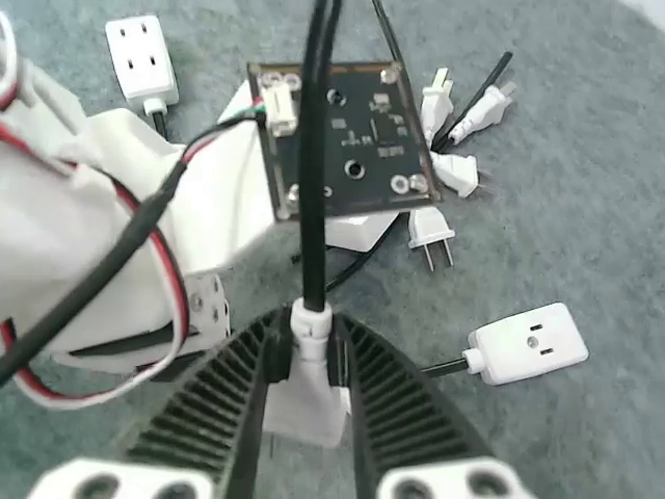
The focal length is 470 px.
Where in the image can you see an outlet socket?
(304, 400)

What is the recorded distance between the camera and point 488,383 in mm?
231

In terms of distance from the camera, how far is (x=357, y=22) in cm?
32.0

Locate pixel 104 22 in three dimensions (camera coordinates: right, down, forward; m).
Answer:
(-0.145, -0.145, 0.308)

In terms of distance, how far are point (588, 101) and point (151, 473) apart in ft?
1.133

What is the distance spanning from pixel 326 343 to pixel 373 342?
1.6 centimetres

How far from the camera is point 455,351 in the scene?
0.243m

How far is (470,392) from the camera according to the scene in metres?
0.236

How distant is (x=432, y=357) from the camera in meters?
0.240

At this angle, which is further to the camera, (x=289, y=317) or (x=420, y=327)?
(x=420, y=327)

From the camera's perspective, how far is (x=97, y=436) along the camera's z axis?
0.209 meters

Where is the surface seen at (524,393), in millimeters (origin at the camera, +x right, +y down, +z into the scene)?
(99, 75, 238)

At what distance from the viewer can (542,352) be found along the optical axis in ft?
0.744

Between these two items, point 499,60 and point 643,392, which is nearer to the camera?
point 643,392

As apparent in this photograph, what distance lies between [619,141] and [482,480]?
305 mm

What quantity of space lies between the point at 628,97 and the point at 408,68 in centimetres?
15.4

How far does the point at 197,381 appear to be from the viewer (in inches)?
3.91

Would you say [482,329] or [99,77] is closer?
[482,329]
